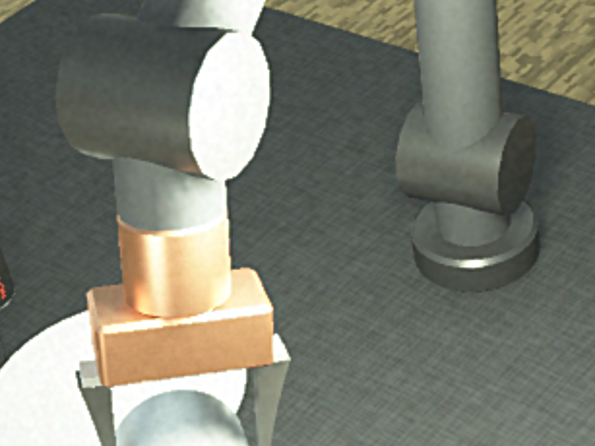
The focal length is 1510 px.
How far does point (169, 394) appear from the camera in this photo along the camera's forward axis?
3.234ft

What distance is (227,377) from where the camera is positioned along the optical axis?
4.063 feet

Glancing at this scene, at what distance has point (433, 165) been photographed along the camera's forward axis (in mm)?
1237

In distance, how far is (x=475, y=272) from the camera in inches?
50.12

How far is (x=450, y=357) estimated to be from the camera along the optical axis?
4.048 feet

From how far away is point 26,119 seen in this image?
1.624 metres

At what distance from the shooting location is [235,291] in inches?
35.65

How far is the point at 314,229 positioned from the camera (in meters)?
1.393
